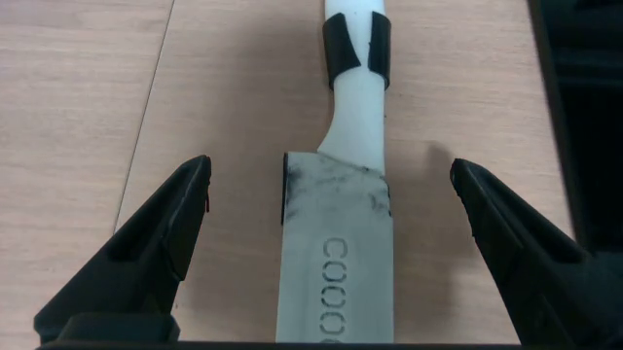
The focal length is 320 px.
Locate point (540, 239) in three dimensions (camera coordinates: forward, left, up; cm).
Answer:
(8.7, -6.4, -1.8)

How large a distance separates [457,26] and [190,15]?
0.149 meters

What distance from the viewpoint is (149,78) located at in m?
0.170

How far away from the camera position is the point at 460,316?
13.6 centimetres

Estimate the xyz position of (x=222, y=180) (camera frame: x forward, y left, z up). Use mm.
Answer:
(156, 42, -3)

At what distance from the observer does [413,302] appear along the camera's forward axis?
0.138 meters

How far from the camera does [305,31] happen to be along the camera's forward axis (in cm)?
17.5

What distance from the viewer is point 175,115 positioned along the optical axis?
0.164 meters

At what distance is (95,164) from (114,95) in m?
0.038

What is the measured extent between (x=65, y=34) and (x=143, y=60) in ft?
0.162

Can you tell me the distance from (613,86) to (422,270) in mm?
134

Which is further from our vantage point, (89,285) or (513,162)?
(513,162)

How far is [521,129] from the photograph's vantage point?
6.18 inches

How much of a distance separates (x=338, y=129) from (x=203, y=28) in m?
0.105

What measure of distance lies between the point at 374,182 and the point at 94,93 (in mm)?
154

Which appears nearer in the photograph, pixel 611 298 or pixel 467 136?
pixel 611 298

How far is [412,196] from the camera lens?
15.3 cm

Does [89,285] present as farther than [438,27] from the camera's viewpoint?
No

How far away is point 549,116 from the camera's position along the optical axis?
15.8 cm

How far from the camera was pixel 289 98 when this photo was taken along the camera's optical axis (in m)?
0.166

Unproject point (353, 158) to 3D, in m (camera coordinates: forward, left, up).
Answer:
(0.125, -0.018, 0.006)
